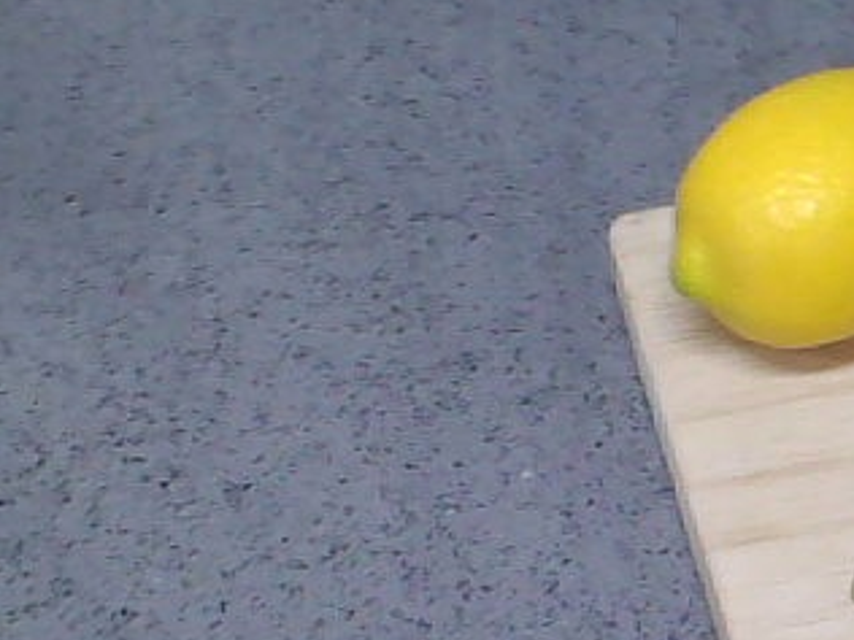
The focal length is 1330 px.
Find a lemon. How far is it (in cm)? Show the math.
Position in the image: (825, 203)
Opposite edges: (826, 71), (826, 341)
Size in the image = 341 − 71 = 270 px
Actual size ≈ 6.7 cm
Depth = focal length × actual size / size in the image = 1330 × 6.7 / 270 = 33.0 cm
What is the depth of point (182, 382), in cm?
38.8
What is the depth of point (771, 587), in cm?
32.0
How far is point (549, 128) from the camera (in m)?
0.444
